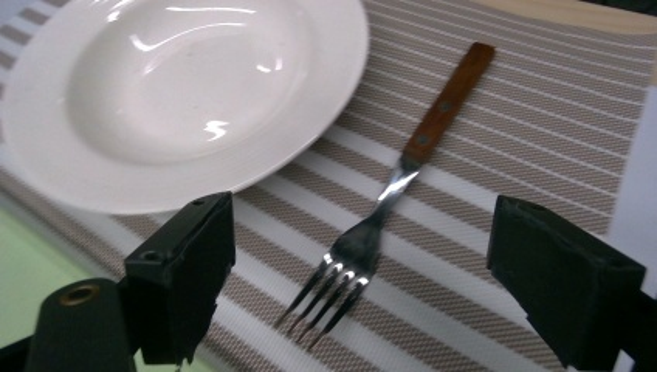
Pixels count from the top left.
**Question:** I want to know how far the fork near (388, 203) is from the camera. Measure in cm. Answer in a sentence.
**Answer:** Along the camera's viewing axis, the fork near (388, 203) is 17.5cm out.

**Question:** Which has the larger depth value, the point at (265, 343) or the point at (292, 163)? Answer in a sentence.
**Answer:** Of the point at (265, 343) and the point at (292, 163), the more remote from the camera is the point at (292, 163).

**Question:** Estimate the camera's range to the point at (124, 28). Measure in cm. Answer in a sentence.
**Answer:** The picture puts the point at (124, 28) at a depth of 23.4cm.

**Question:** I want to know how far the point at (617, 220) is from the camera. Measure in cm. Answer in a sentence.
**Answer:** The distance from the camera to the point at (617, 220) is 16.2cm.

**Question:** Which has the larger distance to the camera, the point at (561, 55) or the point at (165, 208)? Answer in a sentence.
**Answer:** Between the point at (561, 55) and the point at (165, 208), the object deeper in the scene is the point at (561, 55).

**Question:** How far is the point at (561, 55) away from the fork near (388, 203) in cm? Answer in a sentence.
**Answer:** From the point at (561, 55) to the fork near (388, 203) it is 15.6cm.

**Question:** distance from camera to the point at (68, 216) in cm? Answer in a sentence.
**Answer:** The point at (68, 216) has a depth from the camera of 19.1cm.

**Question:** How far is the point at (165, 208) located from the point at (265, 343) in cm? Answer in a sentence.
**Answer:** Going straight from the point at (165, 208) to the point at (265, 343) covers 7.5cm.

